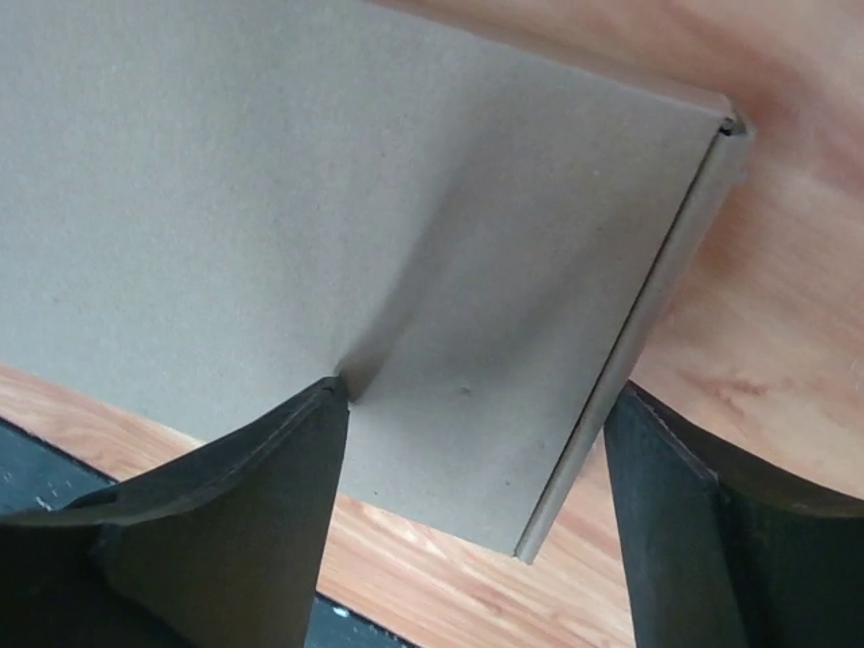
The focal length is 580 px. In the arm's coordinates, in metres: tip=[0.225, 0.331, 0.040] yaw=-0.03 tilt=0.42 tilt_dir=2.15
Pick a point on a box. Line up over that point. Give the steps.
Box: pixel (253, 195)
Where the gripper would land: (448, 390)
Error right in the picture: about -0.042 m
Error up in the picture: about 0.051 m
Picture right, in the arm's axes = (cos(yaw), sin(yaw)) = (cos(-0.03), sin(-0.03)) = (1.000, -0.030)
Picture up, in the arm's axes = (-sin(yaw), cos(yaw)) = (0.030, 1.000)
Move = error right * picture right + error up * picture up = -0.042 * (1.000, -0.030) + 0.051 * (0.030, 1.000) = (-0.040, 0.052) m
Goal = tip + move = (0.225, 0.331) + (-0.040, 0.052) = (0.185, 0.383) m
Length of the move = sqrt((-0.040)^2 + 0.052^2) = 0.066 m
Lined up to begin with (within 0.02 m)? 0.066 >= 0.02, so no
